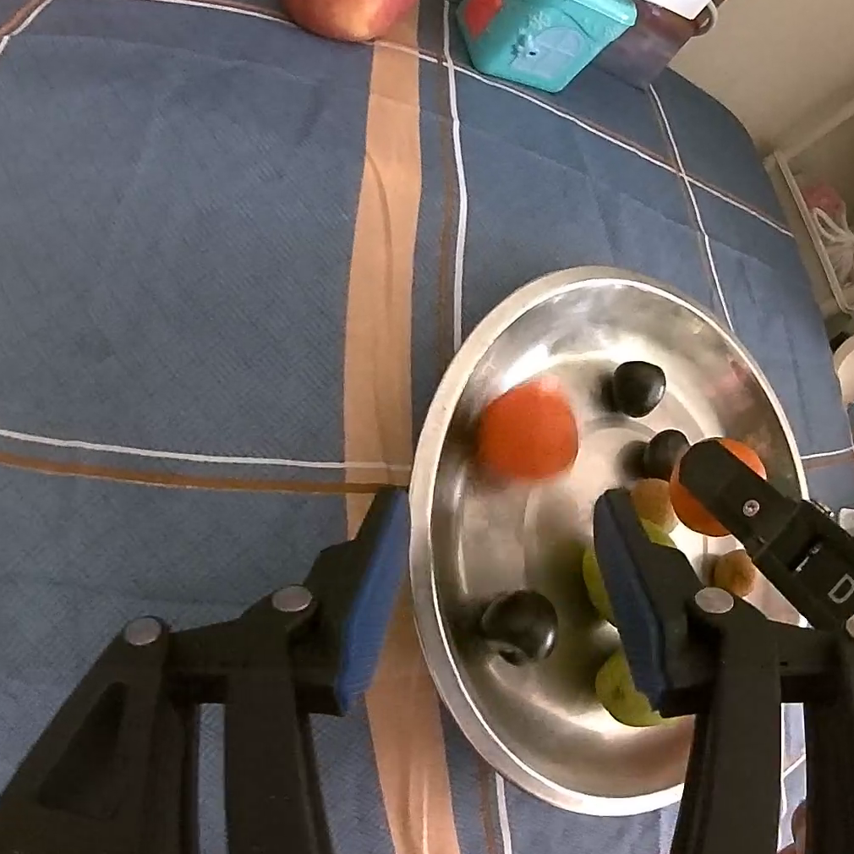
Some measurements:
The real width of the small dark round fruit at pixel x=636, y=384 is roughly 2.5 centimetres.
Of the metal plate and the small dark round fruit at pixel x=636, y=384, the camera is farther from the small dark round fruit.
